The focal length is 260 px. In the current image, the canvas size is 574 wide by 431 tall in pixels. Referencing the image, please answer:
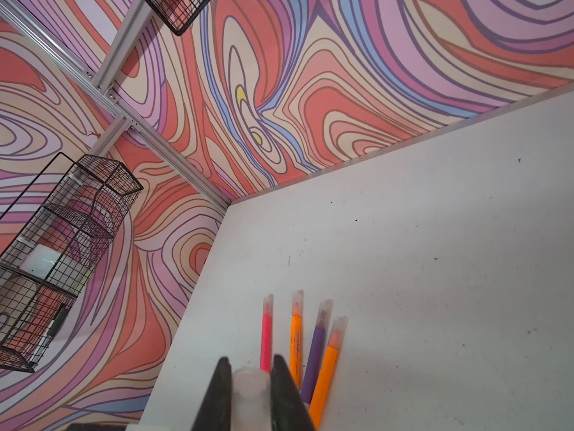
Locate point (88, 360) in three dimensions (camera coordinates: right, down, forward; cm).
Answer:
(-44.0, 30.1, 51.4)

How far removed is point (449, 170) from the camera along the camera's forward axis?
43.8 cm

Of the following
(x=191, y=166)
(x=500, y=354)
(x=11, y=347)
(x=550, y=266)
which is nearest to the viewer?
(x=500, y=354)

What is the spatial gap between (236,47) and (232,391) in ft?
1.797

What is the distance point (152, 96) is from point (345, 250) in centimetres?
56.7

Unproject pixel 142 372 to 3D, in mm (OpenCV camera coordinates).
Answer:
(-359, 365, 594)

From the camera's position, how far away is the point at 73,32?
524 mm

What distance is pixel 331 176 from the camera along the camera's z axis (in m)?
0.600

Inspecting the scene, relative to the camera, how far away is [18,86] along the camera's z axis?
0.486 m

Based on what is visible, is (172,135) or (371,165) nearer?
(371,165)

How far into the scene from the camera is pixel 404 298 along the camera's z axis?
365 millimetres

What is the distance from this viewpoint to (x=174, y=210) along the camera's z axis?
2.397 ft

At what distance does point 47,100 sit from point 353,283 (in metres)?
0.738

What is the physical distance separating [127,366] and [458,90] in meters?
0.844

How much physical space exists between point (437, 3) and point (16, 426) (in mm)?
950

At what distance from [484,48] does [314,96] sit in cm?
25.0

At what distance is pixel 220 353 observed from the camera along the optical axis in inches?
19.33

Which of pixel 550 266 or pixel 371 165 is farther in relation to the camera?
pixel 371 165

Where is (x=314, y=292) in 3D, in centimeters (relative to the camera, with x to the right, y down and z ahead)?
(4.2, 12.2, 44.9)

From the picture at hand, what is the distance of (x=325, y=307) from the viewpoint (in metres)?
0.416

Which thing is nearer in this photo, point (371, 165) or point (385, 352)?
point (385, 352)

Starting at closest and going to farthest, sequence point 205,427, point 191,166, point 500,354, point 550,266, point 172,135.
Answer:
point 205,427
point 500,354
point 550,266
point 172,135
point 191,166

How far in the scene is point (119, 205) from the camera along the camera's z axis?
583 mm
